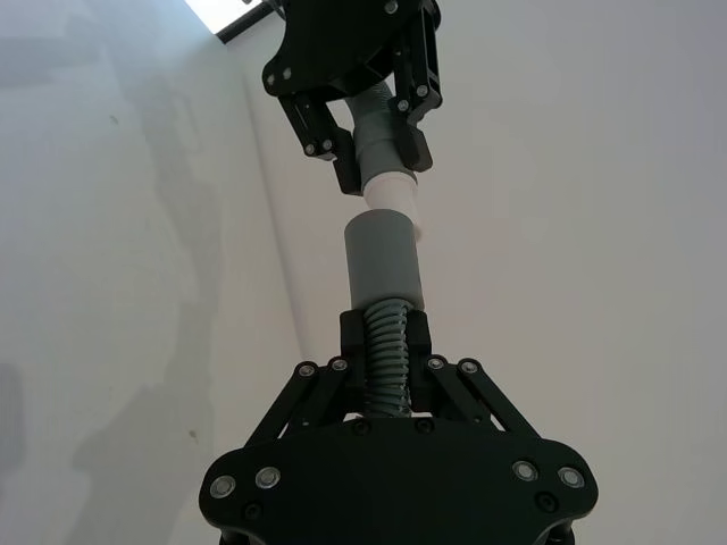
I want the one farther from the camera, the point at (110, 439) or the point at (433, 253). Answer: The point at (433, 253).
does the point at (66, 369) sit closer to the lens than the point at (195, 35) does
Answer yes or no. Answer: Yes.
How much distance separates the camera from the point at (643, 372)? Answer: About 44.3cm.
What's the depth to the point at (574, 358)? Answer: About 47.0cm.
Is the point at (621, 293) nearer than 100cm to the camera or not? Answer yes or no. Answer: Yes.
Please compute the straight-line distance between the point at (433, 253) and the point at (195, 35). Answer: About 44.3cm.
